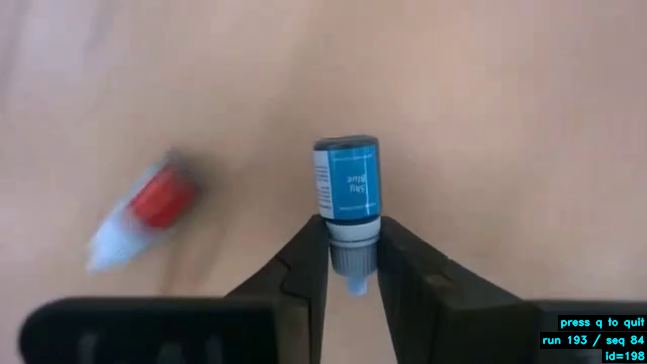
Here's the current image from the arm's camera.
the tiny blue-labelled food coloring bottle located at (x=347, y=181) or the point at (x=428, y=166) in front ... tiny blue-labelled food coloring bottle located at (x=347, y=181)
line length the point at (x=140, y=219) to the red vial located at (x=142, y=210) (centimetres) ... 0.4
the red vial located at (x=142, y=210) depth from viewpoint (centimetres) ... 10.6
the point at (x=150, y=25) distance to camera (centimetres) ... 11.6
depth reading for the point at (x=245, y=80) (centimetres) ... 11.7
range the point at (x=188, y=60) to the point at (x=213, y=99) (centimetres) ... 1.6
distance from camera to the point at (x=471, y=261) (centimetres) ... 12.0
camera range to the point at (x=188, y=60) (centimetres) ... 11.7
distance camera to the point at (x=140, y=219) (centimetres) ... 10.8
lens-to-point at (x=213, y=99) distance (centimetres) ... 11.8
